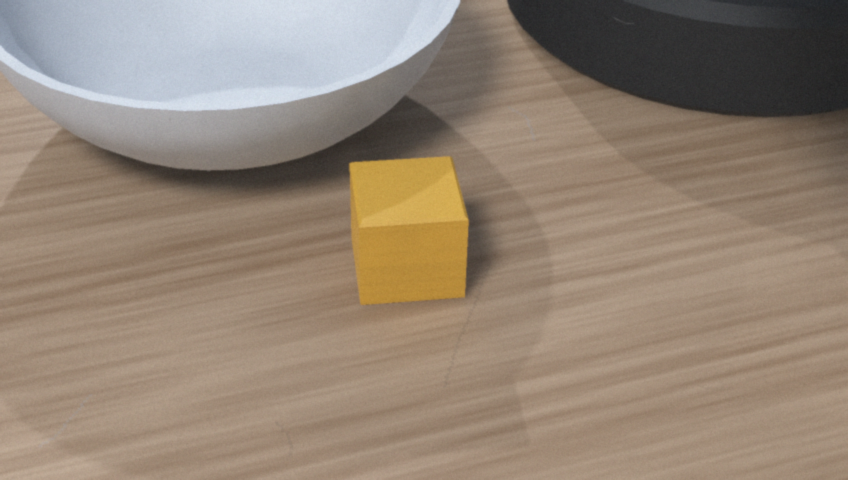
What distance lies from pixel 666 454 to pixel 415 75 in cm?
11.5

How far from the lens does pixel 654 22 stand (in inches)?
13.49

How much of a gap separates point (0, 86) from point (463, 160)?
13.8 centimetres

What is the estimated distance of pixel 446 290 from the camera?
0.291m

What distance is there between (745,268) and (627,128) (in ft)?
0.210

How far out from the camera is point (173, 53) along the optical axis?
14.60 inches

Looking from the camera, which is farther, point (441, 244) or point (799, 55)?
point (799, 55)

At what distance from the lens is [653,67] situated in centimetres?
35.1

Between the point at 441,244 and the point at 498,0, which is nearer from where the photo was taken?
the point at 441,244

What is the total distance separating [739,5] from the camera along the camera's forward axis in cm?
33.6

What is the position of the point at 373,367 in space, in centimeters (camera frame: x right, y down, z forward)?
(-1.1, 2.8, 27.6)

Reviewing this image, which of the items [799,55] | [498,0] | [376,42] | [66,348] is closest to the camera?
[66,348]

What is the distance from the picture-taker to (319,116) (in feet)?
0.966

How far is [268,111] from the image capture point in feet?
0.940

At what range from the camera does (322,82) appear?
0.360 meters

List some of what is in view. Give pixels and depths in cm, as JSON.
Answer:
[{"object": "bowl", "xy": [217, 71], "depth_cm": 36.4}]

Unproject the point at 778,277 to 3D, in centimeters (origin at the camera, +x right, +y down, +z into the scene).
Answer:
(8.6, 0.9, 30.2)

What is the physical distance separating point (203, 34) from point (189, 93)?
0.033 m
